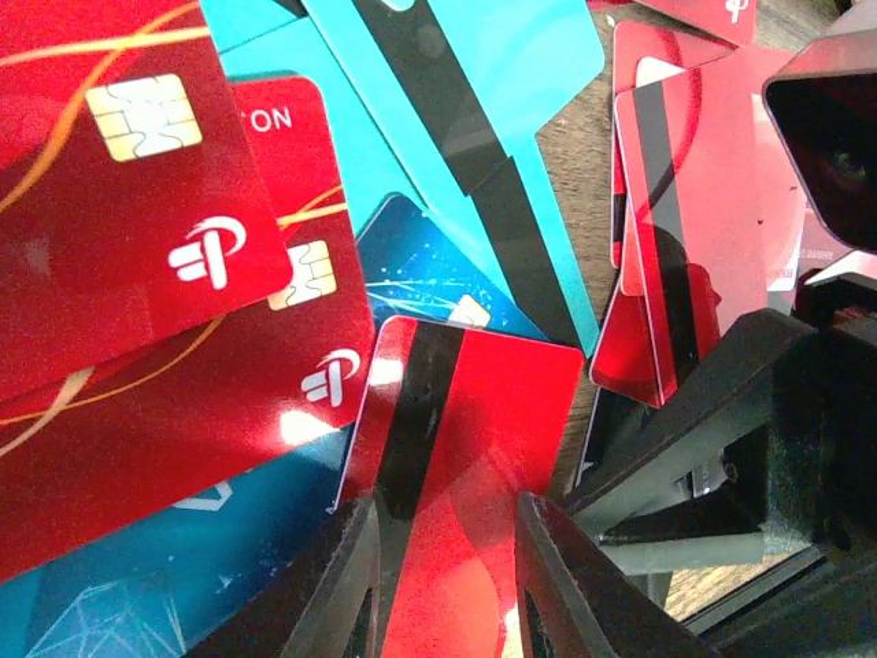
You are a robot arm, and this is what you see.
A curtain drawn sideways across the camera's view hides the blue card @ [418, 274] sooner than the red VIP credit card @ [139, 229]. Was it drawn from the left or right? right
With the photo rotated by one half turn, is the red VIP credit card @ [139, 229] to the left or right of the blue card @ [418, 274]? right
